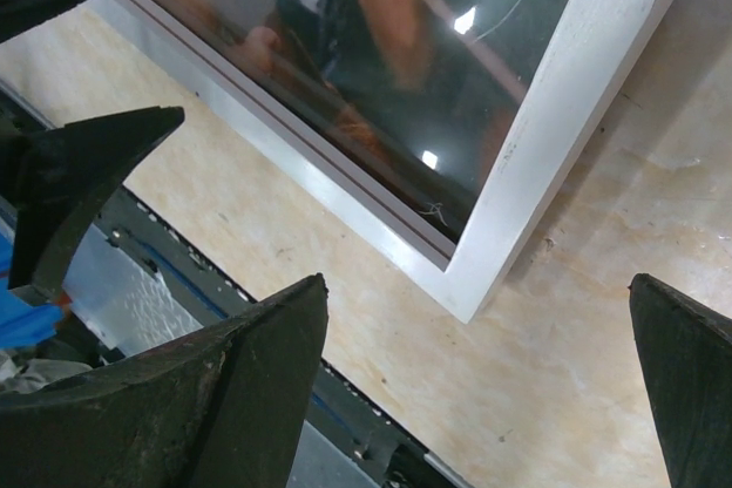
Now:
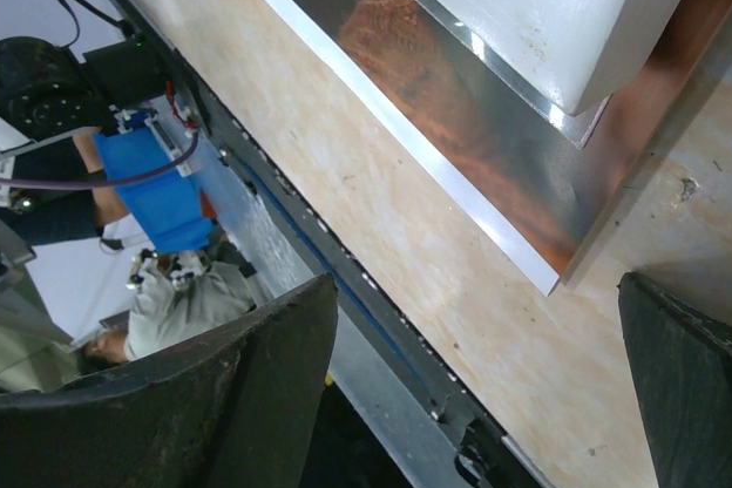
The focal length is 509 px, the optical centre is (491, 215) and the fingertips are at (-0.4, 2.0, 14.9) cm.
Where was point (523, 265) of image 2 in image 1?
[446, 303]
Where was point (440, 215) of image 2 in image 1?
[377, 274]
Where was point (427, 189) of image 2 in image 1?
[368, 255]
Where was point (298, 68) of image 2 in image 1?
[244, 165]
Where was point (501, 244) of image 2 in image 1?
[429, 289]
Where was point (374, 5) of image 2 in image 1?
[338, 135]
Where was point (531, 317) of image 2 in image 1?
[453, 341]
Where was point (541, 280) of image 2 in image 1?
[464, 311]
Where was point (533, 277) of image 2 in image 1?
[454, 310]
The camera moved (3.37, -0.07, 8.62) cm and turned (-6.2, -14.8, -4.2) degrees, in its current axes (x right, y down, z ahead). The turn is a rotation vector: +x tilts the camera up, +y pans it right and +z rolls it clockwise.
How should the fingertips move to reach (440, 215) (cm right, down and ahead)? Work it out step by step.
Match in image 1: (377, 274)
Lens distortion: small
Corrected for the turn = (377, 274) rotated by (6.2, 14.8, 4.2) degrees = (509, 214)
Shift in x = 509 - 440 = 69 px
Pixels from centre = 509 - 491 = 18 px
Depth = (focal length · move right - pixels from centre · move ahead) / shift = (509 · 3.37 - 18 · 8.62) / 69 = (1715.33 - 155.16) / 69 = 1560.17 / 69 = 22.6 cm
Right of the camera = (x - centre x) · depth / focal length = (440 - 491) · 22.6 / 509 = -2.3 cm
Down from the camera = (y - centre y) · depth / focal length = (215 - 215) · 22.6 / 509 = 0.0 cm
From the fingertips = (right, down, depth) - fingertips = (-2.3, 0.0, 22.6) - (-0.4, 2.0, 14.9) = (-1.9, -2.0, 7.7) cm
Between the fingers? no
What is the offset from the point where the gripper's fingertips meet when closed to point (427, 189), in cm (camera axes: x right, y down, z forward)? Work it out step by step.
Match in image 1: (368, 255)
Lens distortion: small
Corrected for the turn = (368, 255) rotated by (6.2, 14.8, 4.2) degrees = (501, 195)
Shift in x = 501 - 427 = 74 px
Pixels from centre = 501 - 491 = 10 px
Depth = (focal length · move right - pixels from centre · move ahead) / shift = (509 · 3.37 - 10 · 8.62) / 74 = (1715.33 - 86.2) / 74 = 1629.13 / 74 = 22.0 cm
Right of the camera = (x - centre x) · depth / focal length = (427 - 491) · 22.0 / 509 = -2.8 cm
Down from the camera = (y - centre y) · depth / focal length = (189 - 215) · 22.0 / 509 = -1.1 cm
From the fingertips = (right, down, depth) - fingertips = (-2.8, -1.1, 22.0) - (-0.4, 2.0, 14.9) = (-2.4, -3.1, 7.1) cm
Between the fingers? no
